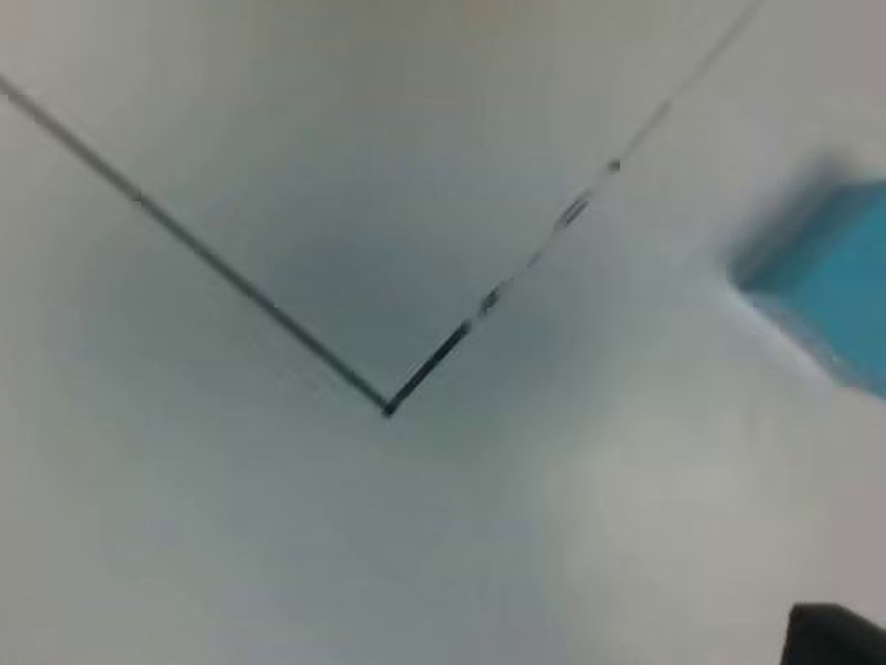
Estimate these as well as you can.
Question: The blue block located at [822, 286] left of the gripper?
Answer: No.

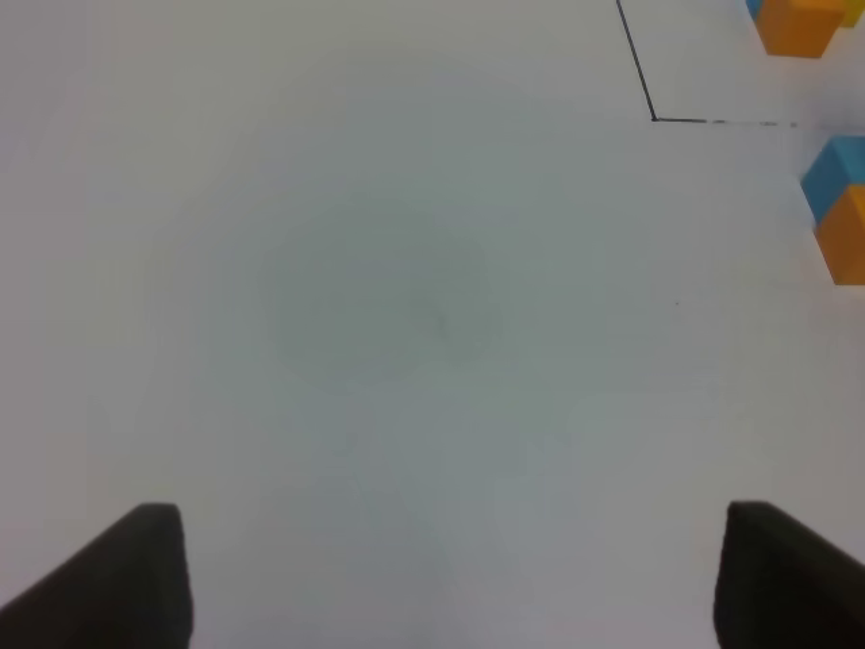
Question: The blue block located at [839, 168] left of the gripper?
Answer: No.

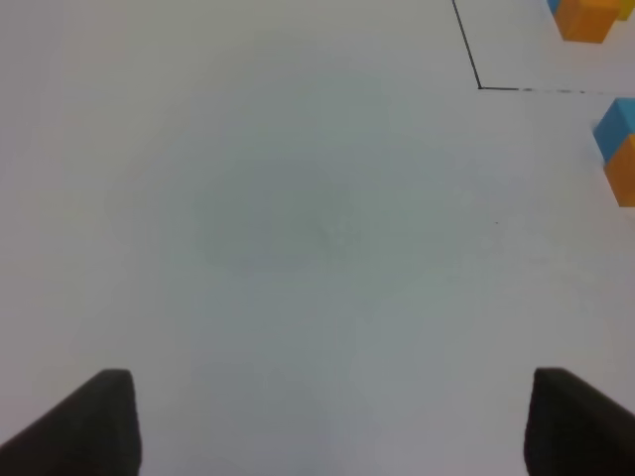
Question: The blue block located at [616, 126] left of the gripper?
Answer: No.

